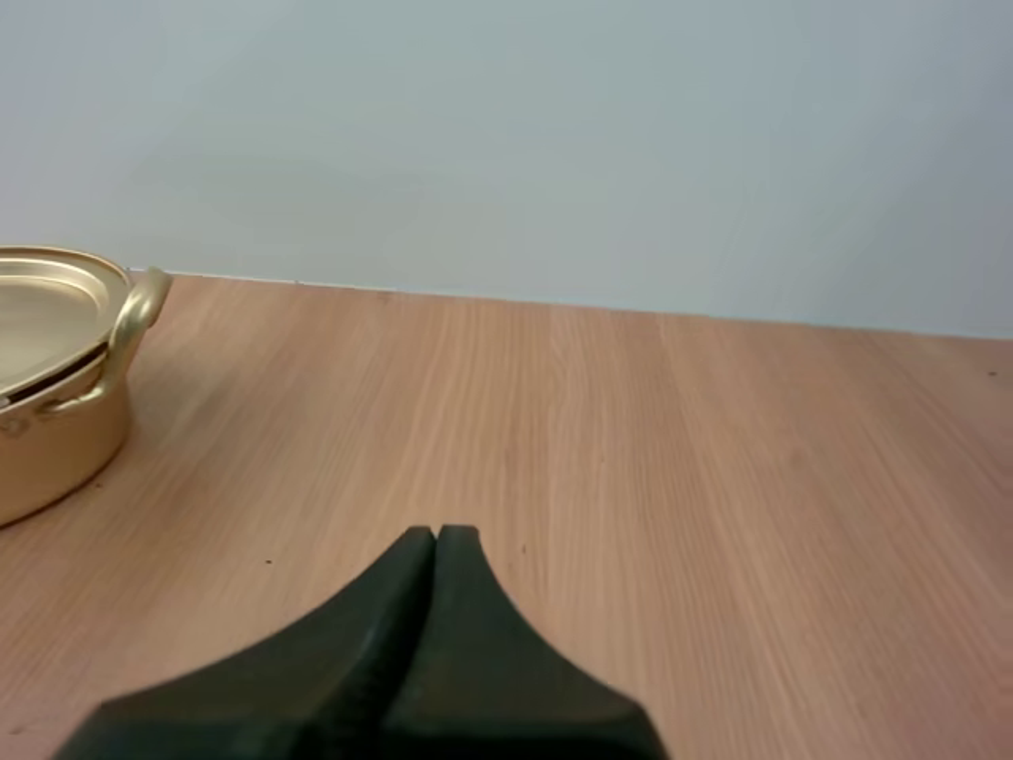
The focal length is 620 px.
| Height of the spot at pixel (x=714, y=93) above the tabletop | 160 mm |
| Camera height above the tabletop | 221 mm |
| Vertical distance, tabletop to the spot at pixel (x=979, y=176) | 121 mm |
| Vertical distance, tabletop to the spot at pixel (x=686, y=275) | 33 mm |
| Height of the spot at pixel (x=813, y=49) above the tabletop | 189 mm |
